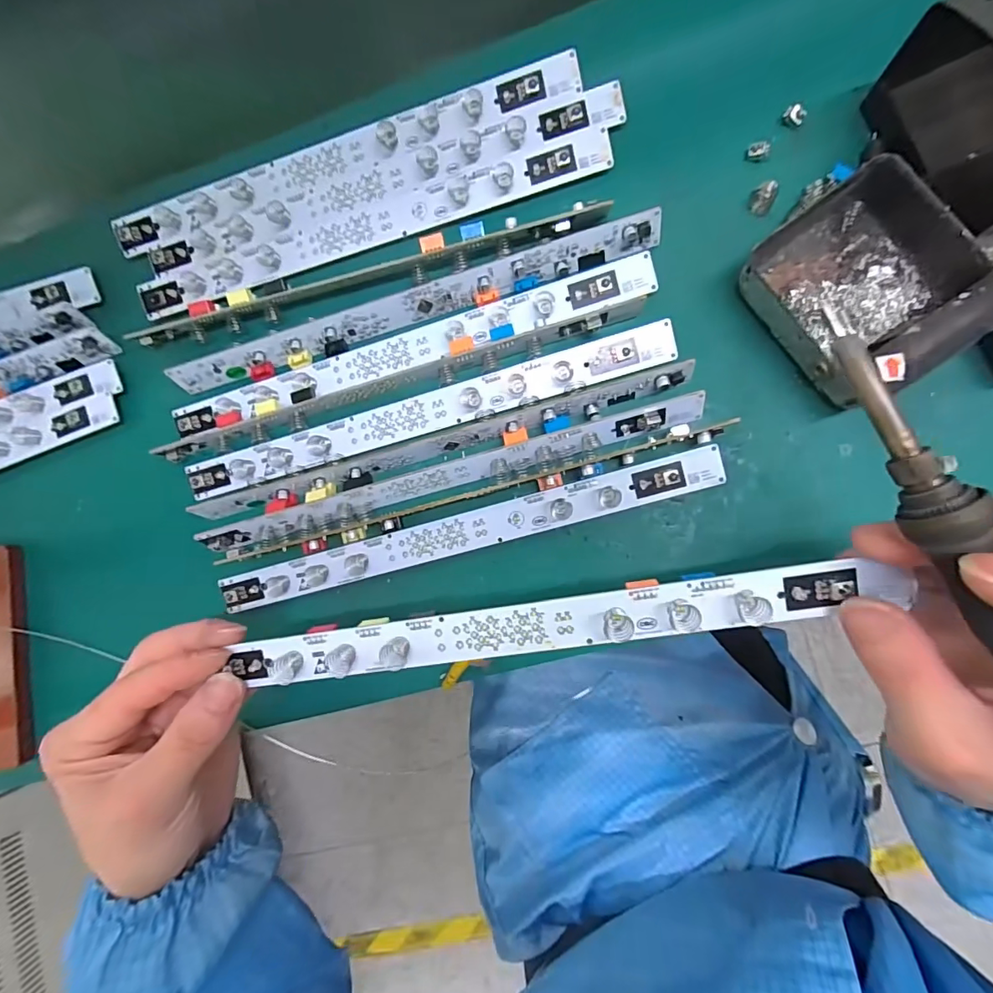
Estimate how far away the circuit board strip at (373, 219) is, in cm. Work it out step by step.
Edge pixels: (137, 287), (606, 131)
Physical size ≈ 28.6 cm
Size in the image = √((606 - 137)² + (287 - 131)²) = 494 px
Focal length ≈ 480 px
Distance = focal length · physical size / size in the image = 480 · 28.6 / 494 = 27.8 cm
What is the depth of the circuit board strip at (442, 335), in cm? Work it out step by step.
Edge pixels: (177, 429), (653, 272)
Physical size ≈ 28.4 cm
Size in the image = √((653 - 177)² + (429 - 272)²) = 501 px
Distance = focal length · physical size / size in the image = 480 · 28.4 / 501 = 27.2 cm
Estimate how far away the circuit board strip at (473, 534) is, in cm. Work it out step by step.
Edge pixels: (231, 601), (721, 460)
Physical size ≈ 28.6 cm
Size in the image = √((721 - 231)² + (601 - 460)²) = 510 px
Distance = focal length · physical size / size in the image = 480 · 28.6 / 510 = 26.9 cm
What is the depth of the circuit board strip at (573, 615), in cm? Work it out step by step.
Edge pixels: (228, 665), (914, 579)
Physical size ≈ 28.5 cm
Size in the image = √((914 - 228)² + (665 - 579)²) = 691 px
Distance = focal length · physical size / size in the image = 480 · 28.5 / 691 = 19.8 cm
